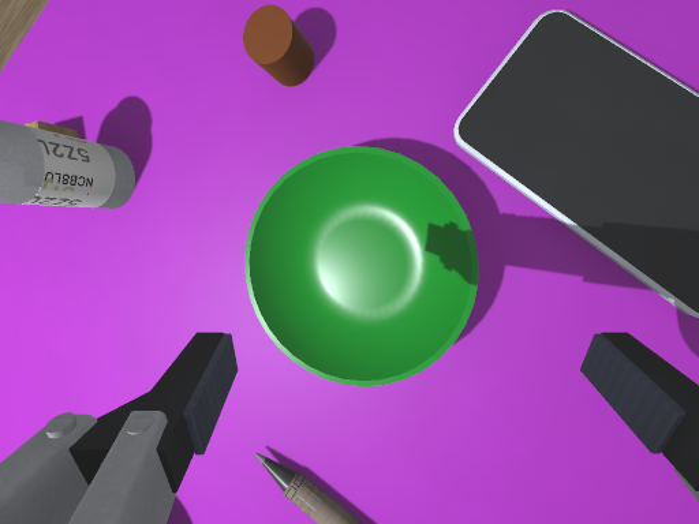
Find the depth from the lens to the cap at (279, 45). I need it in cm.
16.8 cm.
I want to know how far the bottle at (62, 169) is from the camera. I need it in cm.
19.3 cm.
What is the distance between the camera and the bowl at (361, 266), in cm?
19.5 cm.
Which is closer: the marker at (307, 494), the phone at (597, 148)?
The phone.
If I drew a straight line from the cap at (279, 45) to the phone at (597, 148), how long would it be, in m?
0.160 m.
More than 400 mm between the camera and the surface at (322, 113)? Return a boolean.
False
